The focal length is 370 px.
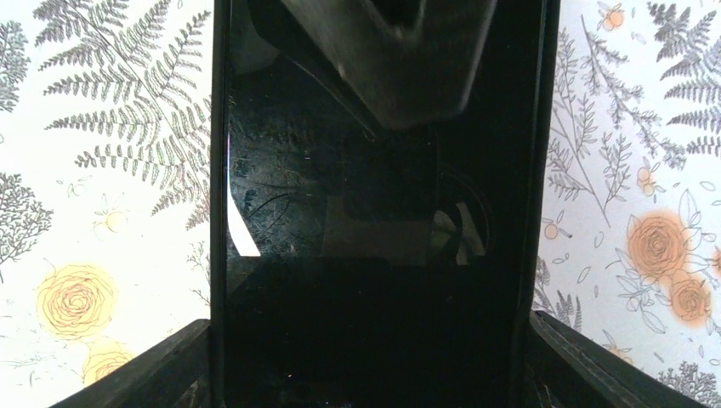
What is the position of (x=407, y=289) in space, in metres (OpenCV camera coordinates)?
(0.011, 0.019, 0.085)

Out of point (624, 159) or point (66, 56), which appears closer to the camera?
point (66, 56)

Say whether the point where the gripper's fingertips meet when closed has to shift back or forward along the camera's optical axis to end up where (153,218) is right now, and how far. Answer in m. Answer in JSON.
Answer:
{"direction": "forward", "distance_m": 0.094}

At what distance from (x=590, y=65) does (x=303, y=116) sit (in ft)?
0.775

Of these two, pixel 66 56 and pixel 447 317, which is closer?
pixel 447 317

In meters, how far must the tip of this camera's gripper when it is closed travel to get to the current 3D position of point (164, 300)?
0.141

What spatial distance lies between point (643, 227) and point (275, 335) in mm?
254

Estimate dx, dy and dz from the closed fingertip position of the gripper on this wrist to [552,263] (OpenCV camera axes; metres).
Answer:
(0.115, 0.001, 0.128)

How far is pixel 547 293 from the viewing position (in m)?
0.222

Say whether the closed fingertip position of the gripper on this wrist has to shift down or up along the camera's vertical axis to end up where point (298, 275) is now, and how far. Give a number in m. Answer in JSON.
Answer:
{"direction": "up", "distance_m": 0.019}

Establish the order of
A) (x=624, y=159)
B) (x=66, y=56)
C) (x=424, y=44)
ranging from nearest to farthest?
(x=424, y=44) < (x=66, y=56) < (x=624, y=159)

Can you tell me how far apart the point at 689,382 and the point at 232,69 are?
32.0cm

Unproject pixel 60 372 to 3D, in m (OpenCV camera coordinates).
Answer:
(-0.150, 0.082, 0.179)

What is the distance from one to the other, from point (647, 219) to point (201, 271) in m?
0.276

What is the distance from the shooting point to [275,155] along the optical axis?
78 millimetres

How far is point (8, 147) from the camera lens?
0.592 feet

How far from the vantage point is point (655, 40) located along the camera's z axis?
0.798 feet

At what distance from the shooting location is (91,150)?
18.6cm

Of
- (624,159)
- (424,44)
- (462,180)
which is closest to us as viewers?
(424,44)

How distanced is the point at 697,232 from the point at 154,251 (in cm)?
33.7

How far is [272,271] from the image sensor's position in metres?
0.081

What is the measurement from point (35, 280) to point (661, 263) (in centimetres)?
36.2

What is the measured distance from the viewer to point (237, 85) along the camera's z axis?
0.076 meters

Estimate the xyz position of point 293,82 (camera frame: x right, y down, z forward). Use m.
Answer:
(-0.014, -0.026, 0.077)

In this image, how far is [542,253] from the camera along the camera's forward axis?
22.3cm

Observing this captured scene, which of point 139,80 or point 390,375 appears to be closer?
point 390,375

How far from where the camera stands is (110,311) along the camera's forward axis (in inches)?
7.25
